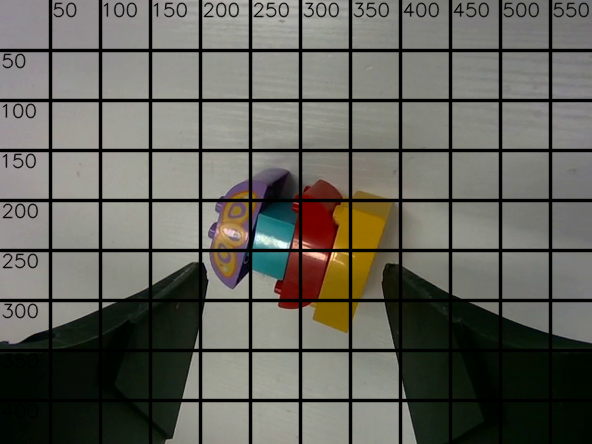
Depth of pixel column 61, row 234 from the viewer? 26.6 cm.
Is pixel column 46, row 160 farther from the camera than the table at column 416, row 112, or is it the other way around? Pixel column 46, row 160.
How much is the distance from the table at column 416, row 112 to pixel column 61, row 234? 25.6 cm.
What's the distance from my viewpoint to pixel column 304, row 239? 17.0 cm.
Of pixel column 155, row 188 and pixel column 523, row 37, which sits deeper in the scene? Pixel column 155, row 188.
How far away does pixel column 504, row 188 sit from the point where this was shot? 16.6 cm.
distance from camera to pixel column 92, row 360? 7.0 cm.
